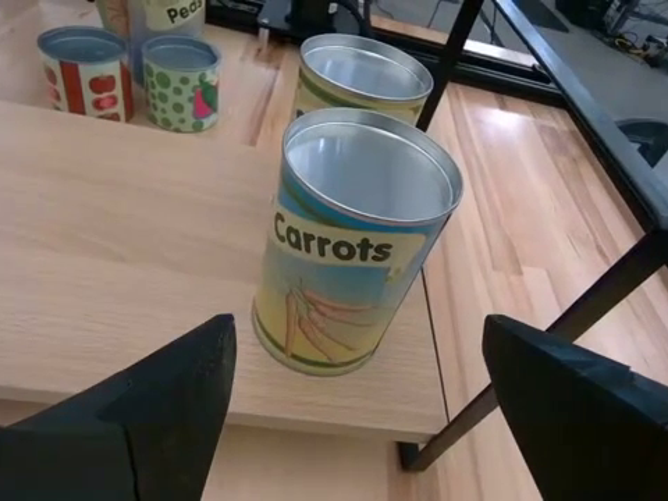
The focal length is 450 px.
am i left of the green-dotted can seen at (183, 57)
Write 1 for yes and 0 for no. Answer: 0
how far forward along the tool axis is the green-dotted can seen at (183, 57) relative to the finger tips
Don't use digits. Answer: thirty-one centimetres
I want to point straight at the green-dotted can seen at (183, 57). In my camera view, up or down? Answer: up
